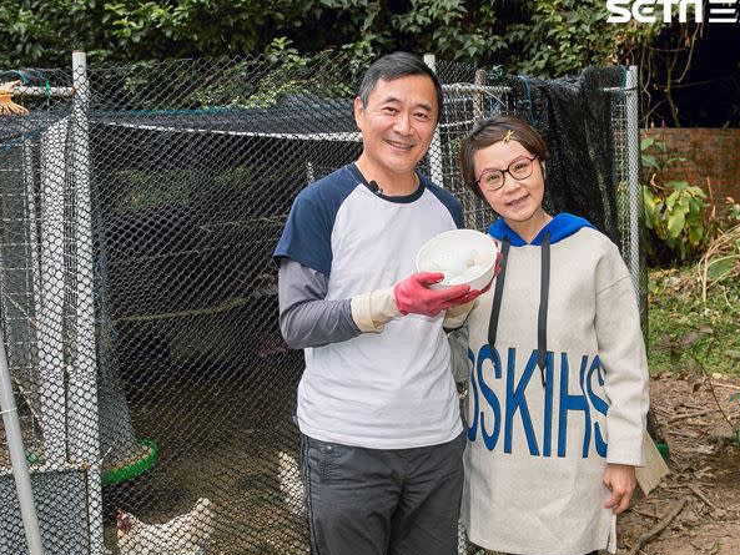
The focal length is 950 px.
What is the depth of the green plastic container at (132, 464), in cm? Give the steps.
Edges: (103, 486), (155, 443)
Real size ≈ 25.3 cm
Size in the image = √((155 − 103)² + (486 − 443)²) = 67 px
Distance from the camera = focal length × real size ÷ size in the image = 950 × 25.3 ÷ 67 = 358.7 cm
